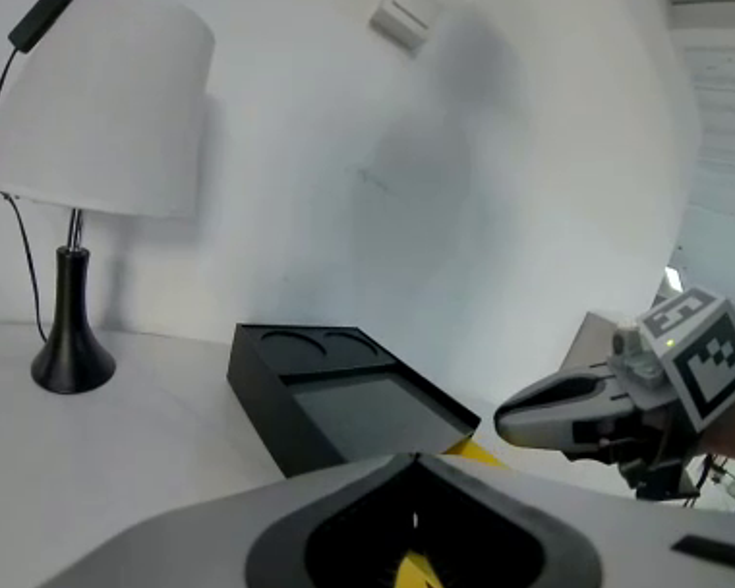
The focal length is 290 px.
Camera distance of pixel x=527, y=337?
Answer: 78.7 cm
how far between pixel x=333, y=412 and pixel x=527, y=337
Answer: 71.9 cm
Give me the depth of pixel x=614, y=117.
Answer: 64.0 cm
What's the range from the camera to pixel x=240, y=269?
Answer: 42.7 cm
